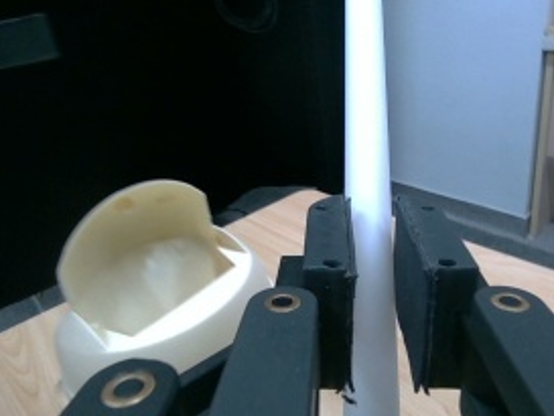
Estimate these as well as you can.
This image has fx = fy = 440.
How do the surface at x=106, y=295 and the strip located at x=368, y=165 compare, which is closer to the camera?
The strip located at x=368, y=165, it seems.
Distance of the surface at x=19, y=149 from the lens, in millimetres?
Around 1291 mm.
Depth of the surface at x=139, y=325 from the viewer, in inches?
Somewhere near 10.4 in.
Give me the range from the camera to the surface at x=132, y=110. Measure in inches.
Looks like 56.4 in.
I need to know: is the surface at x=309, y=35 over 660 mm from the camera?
yes
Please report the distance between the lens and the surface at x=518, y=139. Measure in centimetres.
It's 144.0 cm away.
